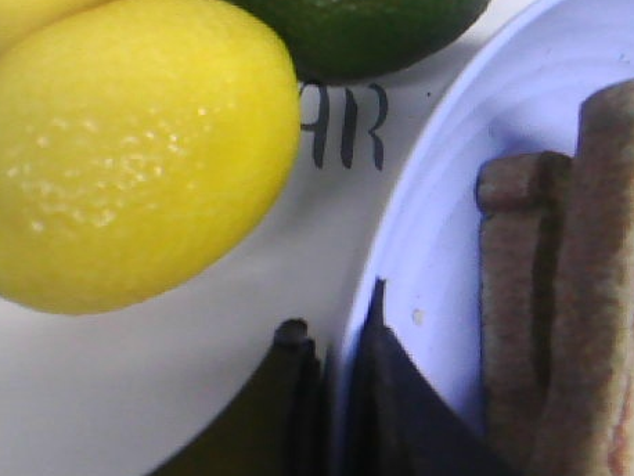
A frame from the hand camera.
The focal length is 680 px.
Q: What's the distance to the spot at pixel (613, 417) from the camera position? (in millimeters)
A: 123 mm
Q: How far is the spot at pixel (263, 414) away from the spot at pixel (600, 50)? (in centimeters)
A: 14.0 cm
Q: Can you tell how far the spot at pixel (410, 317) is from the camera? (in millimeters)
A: 161 mm
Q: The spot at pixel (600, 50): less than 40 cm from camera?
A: yes
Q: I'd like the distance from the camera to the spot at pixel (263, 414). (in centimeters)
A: 8.8 cm
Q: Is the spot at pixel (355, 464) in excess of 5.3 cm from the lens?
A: yes
